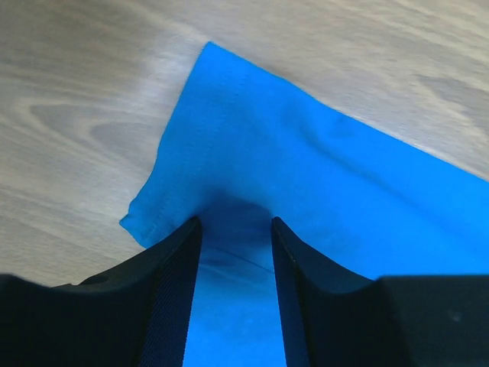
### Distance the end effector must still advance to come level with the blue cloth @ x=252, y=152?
about 20 mm

